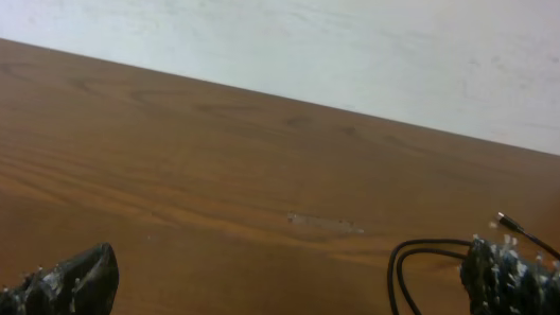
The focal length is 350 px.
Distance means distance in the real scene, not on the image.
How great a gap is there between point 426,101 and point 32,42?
0.697 m

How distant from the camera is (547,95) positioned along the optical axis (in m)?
0.578

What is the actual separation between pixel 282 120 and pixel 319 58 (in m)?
0.129

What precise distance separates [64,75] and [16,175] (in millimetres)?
247

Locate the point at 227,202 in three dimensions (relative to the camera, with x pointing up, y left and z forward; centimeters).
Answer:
(-4.6, 5.4, 35.9)

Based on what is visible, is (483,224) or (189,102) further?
(189,102)

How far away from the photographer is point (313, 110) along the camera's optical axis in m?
0.587

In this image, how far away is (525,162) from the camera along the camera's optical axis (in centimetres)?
57.6

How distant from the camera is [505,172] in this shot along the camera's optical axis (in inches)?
20.95

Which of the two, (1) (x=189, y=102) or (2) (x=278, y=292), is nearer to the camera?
(2) (x=278, y=292)

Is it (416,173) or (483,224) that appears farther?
(416,173)

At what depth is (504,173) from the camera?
529 millimetres

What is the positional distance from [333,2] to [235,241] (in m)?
0.399

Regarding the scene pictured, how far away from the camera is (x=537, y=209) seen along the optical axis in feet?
1.512

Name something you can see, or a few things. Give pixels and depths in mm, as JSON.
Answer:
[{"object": "pale wall", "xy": [319, 25], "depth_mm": 547}]

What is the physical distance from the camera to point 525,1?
509 millimetres

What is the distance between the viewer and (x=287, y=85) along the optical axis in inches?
23.67

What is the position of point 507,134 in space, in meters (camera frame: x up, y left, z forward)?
(0.043, -0.417, 0.619)
